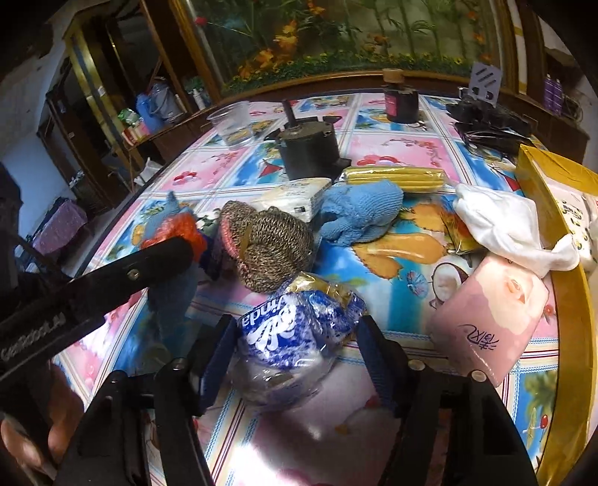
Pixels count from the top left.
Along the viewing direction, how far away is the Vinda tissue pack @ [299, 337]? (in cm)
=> 10.6 cm, roughly.
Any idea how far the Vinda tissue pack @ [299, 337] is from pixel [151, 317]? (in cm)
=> Best guess: 15.0 cm.
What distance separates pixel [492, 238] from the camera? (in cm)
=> 9.2 cm.
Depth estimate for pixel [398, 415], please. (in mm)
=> I'd estimate 56 mm.
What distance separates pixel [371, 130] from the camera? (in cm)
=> That's 29.0 cm.
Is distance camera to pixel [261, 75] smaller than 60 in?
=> yes
